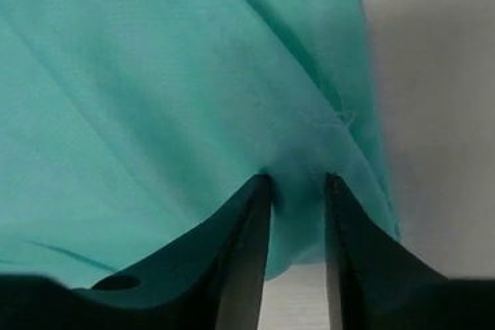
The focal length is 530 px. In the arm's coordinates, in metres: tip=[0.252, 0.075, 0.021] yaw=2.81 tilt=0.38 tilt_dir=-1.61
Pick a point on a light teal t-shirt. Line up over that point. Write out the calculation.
Light teal t-shirt: pixel (126, 20)
Going straight down, the gripper lands at: (299, 179)
Offset right in the image ≈ -0.045 m
Offset up in the image ≈ 0.045 m
Image right, in the arm's axes = (cos(yaw), sin(yaw)) = (cos(2.81), sin(2.81)) = (-0.946, 0.326)
Image up, in the arm's axes = (-sin(yaw), cos(yaw)) = (-0.326, -0.946)
Move = offset right × image right + offset up × image up = -0.045 × (-0.946, 0.326) + 0.045 × (-0.326, -0.946) = (0.028, -0.057) m
Target = tip + move = (0.252, 0.075) + (0.028, -0.057) = (0.280, 0.018) m
Length of the move = √(0.028² + (-0.057)²) = 0.064 m
Already lined up (within 0.02 m)? 0.064 ≥ 0.02, so no
